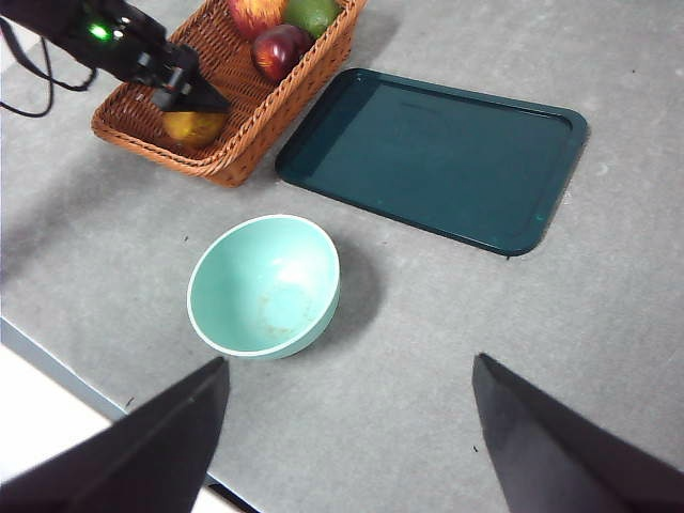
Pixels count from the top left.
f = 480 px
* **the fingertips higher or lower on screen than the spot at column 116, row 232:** Lower.
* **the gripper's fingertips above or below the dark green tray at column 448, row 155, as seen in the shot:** Below.
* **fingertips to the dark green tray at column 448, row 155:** 36.1 centimeters.
